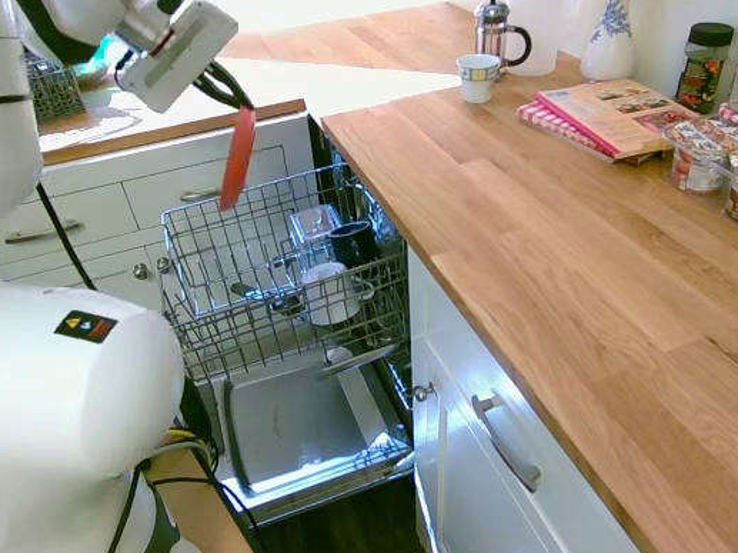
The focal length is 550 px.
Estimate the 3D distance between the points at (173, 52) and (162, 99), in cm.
7.8
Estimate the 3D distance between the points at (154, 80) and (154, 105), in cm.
3.9
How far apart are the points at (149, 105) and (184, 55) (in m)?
0.10
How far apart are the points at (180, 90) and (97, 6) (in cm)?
20.2
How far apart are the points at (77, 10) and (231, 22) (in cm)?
21.5
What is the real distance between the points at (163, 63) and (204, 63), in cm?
6.1
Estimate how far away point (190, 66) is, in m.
0.84
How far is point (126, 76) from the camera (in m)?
0.85
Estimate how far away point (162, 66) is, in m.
0.84
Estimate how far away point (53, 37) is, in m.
0.64
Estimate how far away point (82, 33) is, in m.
0.67
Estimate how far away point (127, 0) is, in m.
0.70
